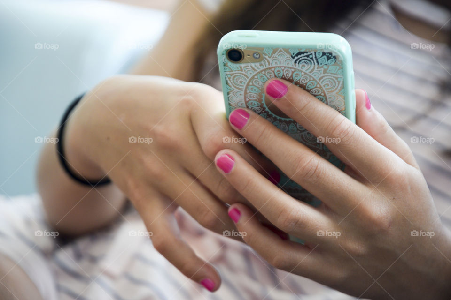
<question>Does a 50 mm opening suffice to grasp the smartphone across its width? (Y/N)</question>
<answer>N</answer>
<question>Compute the depth of the smartphone in camera coordinates. No need to be exact.</question>
<answer>235 mm</answer>
